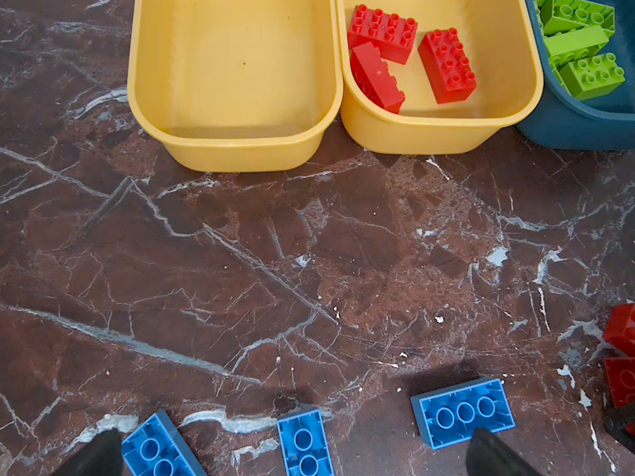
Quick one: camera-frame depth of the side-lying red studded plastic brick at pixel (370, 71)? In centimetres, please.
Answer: 31.1 cm
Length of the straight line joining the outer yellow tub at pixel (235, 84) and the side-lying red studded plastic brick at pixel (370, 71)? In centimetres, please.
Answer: 12.7 cm
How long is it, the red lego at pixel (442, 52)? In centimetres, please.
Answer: 6.9 cm
